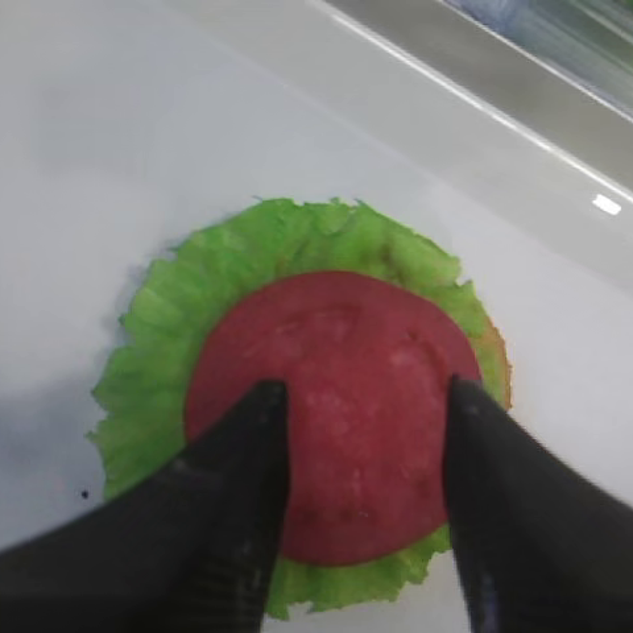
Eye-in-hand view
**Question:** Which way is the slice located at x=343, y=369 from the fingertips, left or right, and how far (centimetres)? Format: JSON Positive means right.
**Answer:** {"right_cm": -0.7}

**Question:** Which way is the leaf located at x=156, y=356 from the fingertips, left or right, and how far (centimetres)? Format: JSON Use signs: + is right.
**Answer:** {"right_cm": -6.0}

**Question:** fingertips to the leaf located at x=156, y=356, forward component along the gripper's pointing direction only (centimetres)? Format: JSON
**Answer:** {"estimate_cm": 6.0}

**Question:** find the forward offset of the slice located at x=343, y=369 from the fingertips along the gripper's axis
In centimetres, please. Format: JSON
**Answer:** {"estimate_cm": 4.2}

